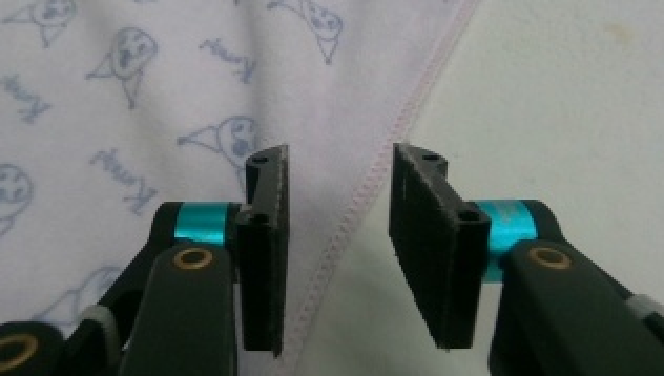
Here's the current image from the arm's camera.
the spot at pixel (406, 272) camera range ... 9.6 centimeters
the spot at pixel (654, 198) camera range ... 12.9 centimeters
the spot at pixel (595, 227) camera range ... 12.5 centimeters
